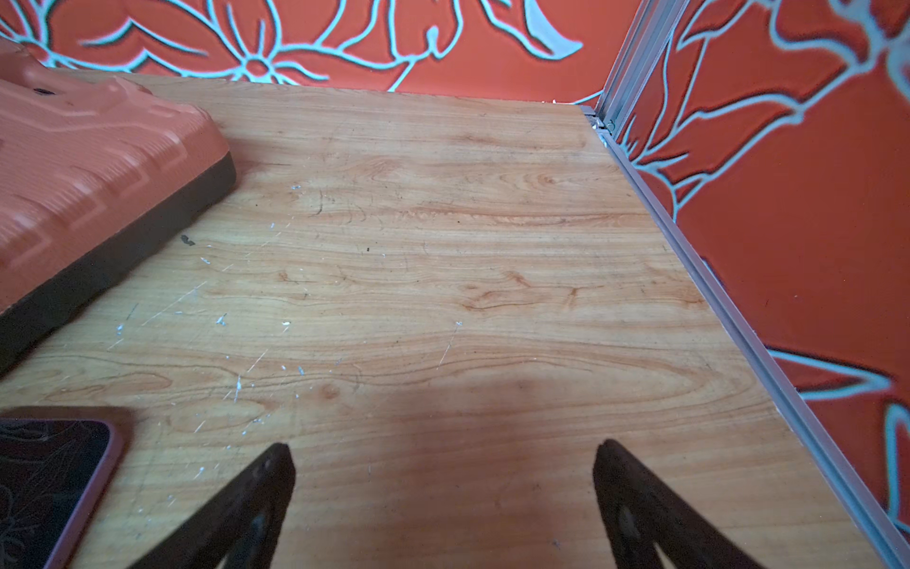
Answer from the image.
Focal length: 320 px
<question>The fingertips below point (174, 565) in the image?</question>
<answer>no</answer>
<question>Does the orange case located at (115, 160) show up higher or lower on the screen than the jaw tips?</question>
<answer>higher</answer>
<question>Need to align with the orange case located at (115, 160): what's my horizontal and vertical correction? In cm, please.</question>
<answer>18.7 left / 6.3 up</answer>
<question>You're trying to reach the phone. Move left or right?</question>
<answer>left</answer>
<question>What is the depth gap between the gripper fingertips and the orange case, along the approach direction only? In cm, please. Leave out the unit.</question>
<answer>12.3</answer>
